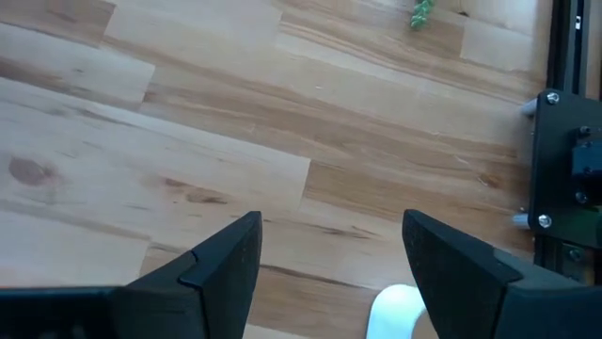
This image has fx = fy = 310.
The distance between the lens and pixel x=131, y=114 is 245 mm.
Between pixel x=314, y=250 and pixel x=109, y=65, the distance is 227 mm.
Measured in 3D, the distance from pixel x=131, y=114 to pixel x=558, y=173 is 351 mm.
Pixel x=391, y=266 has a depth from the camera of 245 mm.
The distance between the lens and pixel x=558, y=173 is 247 mm.
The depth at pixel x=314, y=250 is 241 mm.
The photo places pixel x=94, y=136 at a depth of 239 mm.
